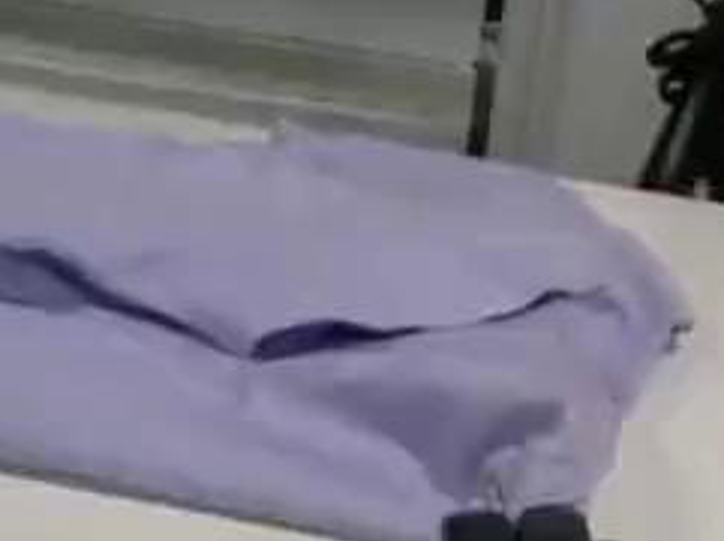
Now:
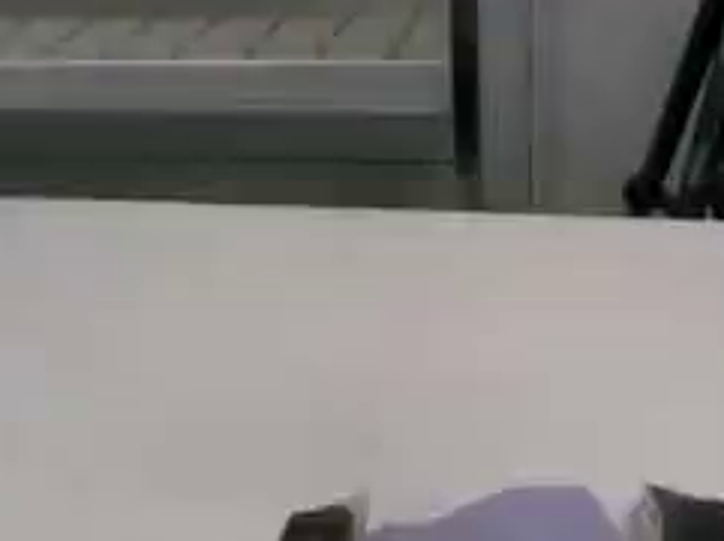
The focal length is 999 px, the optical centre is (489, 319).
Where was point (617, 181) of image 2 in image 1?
hidden
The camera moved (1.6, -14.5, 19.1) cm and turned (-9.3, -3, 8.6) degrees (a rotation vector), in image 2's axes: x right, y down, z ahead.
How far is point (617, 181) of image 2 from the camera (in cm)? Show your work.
In image 1: hidden, so can't triangulate
Depth ≈ 122.2 cm
